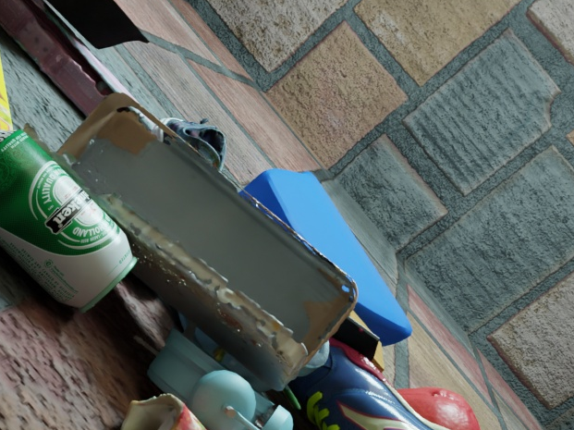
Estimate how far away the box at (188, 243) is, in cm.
53.2
